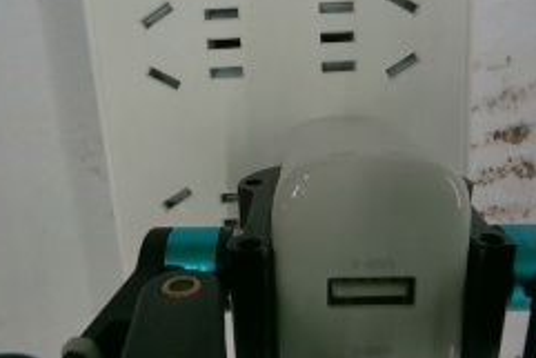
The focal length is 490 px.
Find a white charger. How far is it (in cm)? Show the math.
Location: (370, 219)
Edge pixels: (276, 282), (463, 282)
Apparent span = 463 - 276 = 187 px
True span ~ 3.0 cm
Depth = focal length * true span / apparent span = 490 * 3.0 / 187 = 7.9 cm
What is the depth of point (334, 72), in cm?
11.0
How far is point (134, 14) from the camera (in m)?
0.11
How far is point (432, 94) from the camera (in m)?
0.11
